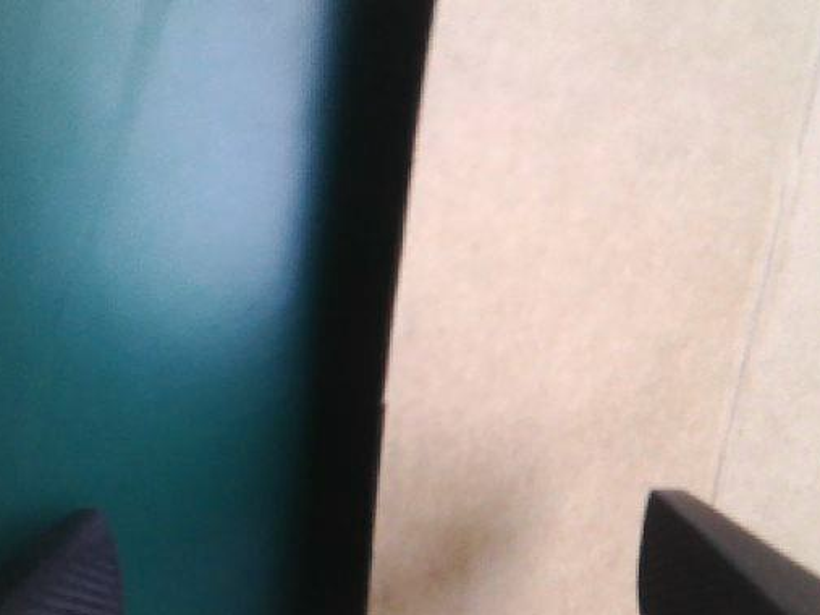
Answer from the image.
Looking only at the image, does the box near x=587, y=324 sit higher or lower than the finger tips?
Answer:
higher
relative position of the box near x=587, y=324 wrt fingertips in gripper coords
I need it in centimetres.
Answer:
3.6 to the right; 2.7 up; 3.0 forward
